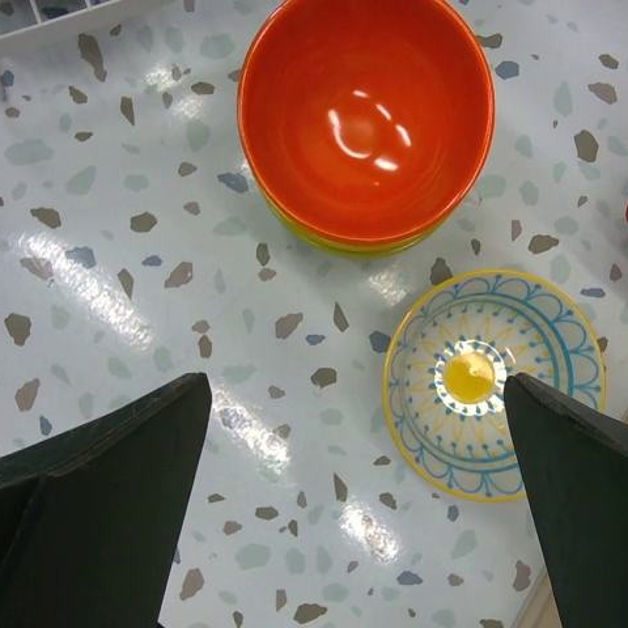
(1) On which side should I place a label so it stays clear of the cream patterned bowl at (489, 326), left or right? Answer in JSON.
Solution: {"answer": "left"}
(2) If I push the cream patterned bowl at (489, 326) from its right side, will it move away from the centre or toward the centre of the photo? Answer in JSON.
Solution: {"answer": "toward the centre"}
